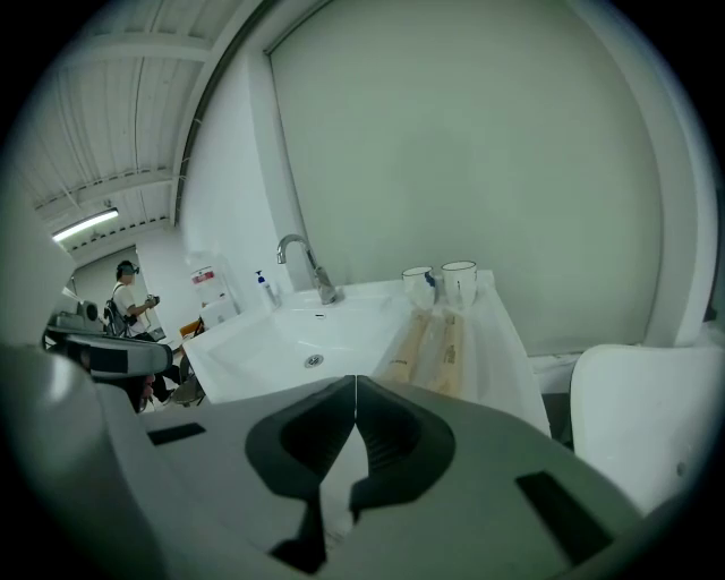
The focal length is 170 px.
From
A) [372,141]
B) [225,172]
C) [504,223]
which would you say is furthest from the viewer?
[225,172]

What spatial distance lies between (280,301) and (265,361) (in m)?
0.324

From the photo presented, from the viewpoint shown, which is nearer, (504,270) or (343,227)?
(504,270)

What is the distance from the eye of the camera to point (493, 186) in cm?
39.0

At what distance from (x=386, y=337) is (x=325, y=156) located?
2.498ft

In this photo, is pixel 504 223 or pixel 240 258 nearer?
pixel 504 223

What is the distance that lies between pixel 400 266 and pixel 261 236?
69.5 centimetres

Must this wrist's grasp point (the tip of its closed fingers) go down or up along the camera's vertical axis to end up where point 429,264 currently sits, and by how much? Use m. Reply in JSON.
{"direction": "up", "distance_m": 0.148}

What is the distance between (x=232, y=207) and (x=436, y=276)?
117.6 centimetres

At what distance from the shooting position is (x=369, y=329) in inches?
18.86

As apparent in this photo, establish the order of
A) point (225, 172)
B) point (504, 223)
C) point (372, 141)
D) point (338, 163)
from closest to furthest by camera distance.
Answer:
1. point (504, 223)
2. point (372, 141)
3. point (338, 163)
4. point (225, 172)

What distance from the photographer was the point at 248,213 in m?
0.773

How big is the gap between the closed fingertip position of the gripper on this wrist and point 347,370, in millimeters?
385

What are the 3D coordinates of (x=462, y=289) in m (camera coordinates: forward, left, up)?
(0.331, -0.217, 0.004)

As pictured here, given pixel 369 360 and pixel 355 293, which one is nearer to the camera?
pixel 369 360

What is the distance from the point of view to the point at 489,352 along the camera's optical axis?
0.205 m

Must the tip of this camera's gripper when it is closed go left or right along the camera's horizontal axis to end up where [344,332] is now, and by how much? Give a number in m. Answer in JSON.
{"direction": "left", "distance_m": 0.041}

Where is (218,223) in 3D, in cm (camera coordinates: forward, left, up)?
(105.5, 110.6, 52.7)

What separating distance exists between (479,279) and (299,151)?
93.4 cm

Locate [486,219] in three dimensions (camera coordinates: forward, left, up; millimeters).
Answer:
(436, -390, 223)

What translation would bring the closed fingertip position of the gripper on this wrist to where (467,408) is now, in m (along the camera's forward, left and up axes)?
(-0.042, -0.058, -0.003)

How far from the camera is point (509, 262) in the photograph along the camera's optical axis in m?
0.439

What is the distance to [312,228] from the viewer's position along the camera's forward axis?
0.793m

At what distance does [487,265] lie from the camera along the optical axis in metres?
0.480

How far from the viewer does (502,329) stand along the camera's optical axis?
23.3 centimetres

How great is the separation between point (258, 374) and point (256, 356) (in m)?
0.129

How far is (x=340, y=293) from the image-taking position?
2.028 ft
